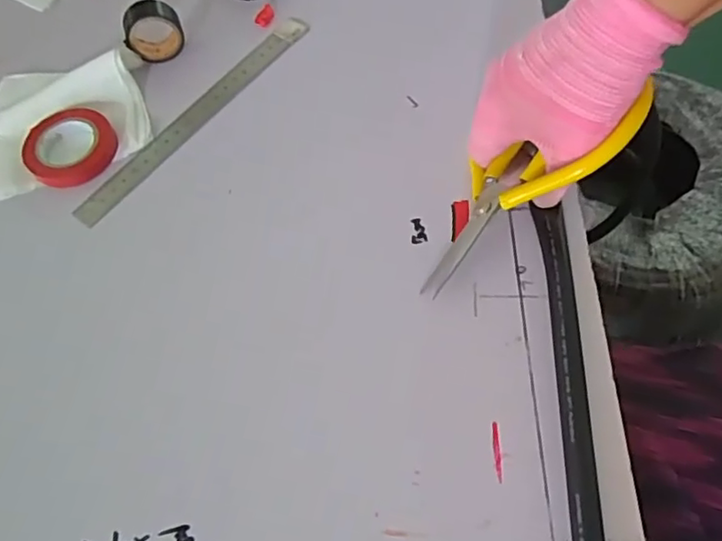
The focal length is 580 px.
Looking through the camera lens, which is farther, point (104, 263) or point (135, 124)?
point (104, 263)

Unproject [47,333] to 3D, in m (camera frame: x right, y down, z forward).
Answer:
(-0.295, 0.059, 0.546)

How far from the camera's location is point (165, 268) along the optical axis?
23.05 inches

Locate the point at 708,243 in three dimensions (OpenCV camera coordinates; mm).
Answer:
(522, -40, 873)

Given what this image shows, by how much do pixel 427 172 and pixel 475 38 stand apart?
130 millimetres

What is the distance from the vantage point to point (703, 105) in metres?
0.993

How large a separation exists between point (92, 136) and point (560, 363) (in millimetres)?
342

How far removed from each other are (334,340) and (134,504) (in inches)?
8.93

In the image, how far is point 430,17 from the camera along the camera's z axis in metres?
0.523

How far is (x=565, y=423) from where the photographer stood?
29.0cm

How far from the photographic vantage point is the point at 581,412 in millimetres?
291

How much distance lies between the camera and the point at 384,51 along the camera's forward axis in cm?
53.7

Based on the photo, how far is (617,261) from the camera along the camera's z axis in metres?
0.861

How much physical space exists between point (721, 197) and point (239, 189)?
0.761 m

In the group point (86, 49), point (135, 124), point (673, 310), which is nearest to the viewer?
point (135, 124)

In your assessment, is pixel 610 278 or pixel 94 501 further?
pixel 610 278

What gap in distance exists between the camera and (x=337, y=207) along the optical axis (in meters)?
0.595

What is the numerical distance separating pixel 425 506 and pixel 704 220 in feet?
2.237

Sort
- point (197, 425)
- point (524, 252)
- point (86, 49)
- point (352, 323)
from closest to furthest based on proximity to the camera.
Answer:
point (524, 252)
point (86, 49)
point (197, 425)
point (352, 323)

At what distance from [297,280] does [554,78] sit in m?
0.360

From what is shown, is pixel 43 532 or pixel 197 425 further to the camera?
pixel 197 425

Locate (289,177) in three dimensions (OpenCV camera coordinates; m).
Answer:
(-0.072, -0.094, 0.587)

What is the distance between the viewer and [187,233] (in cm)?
58.8
